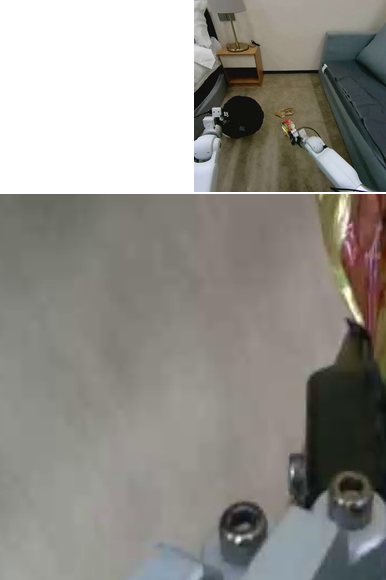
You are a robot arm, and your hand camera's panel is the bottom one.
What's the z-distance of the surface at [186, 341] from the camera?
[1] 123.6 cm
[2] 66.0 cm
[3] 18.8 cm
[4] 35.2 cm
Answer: [4] 35.2 cm
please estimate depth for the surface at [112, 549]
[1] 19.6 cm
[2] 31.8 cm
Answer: [2] 31.8 cm
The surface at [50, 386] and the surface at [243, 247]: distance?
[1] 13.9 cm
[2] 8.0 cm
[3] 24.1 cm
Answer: [1] 13.9 cm
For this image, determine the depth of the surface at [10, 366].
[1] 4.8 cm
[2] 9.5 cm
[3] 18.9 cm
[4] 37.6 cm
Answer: [4] 37.6 cm
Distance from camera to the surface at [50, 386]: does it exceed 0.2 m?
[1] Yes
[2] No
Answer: [1] Yes
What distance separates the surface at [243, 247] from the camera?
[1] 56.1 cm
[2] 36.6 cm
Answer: [2] 36.6 cm
